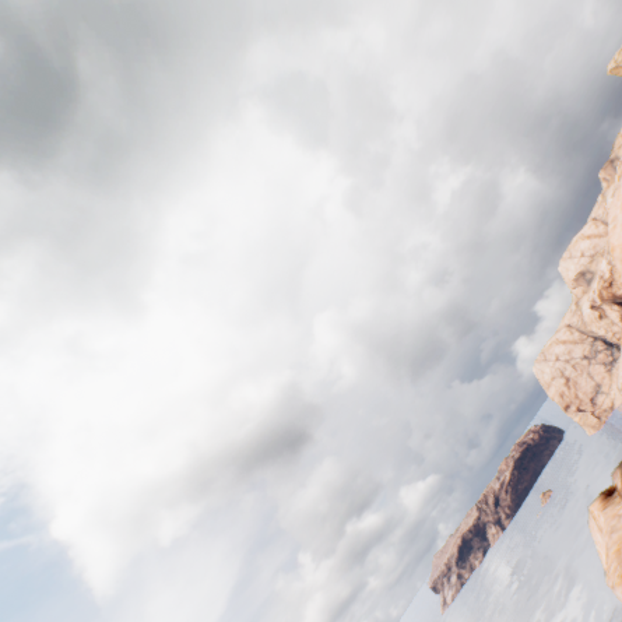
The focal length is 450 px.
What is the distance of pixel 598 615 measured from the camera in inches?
2336

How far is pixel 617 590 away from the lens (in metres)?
17.8

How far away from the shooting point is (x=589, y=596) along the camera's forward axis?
66288 mm

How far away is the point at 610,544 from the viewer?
786 inches
